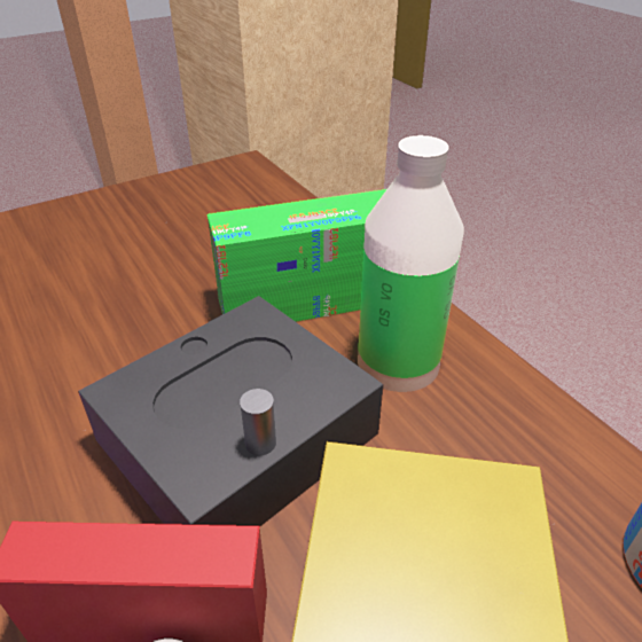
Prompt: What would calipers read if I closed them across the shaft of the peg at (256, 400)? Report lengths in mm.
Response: 18

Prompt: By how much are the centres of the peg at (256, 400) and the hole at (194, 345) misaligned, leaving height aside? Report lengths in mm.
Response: 102

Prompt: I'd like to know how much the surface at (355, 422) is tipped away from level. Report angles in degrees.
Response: 90

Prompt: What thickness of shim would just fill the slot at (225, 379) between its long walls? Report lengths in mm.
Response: 48

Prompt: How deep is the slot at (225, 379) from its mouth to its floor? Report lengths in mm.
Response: 4

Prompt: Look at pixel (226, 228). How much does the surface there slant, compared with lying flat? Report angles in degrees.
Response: 0

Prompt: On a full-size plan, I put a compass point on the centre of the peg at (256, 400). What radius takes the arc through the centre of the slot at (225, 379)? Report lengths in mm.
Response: 60

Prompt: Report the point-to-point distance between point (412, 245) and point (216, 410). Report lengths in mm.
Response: 162

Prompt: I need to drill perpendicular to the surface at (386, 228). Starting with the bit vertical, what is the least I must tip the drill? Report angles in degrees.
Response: 61

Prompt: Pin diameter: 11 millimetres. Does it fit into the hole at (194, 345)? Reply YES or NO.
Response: YES

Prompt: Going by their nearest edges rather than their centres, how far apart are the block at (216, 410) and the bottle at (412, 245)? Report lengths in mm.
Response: 33

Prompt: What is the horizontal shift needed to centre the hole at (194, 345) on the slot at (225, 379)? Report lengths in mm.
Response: 42

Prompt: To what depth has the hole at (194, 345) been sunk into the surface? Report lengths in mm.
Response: 4

